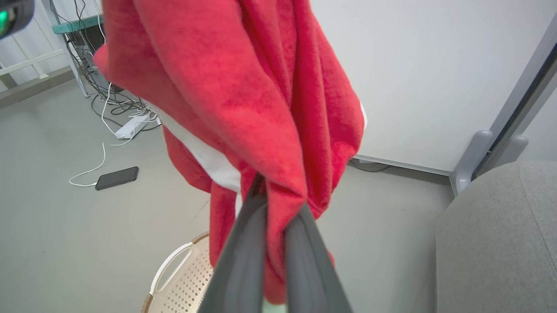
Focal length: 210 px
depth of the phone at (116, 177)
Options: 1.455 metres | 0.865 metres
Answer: 0.865 metres
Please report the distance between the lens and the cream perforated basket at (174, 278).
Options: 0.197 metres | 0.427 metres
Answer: 0.427 metres
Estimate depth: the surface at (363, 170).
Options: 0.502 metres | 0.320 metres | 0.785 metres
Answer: 0.785 metres
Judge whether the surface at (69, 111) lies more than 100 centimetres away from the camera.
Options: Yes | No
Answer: Yes
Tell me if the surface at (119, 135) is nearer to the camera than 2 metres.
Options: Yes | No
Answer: Yes
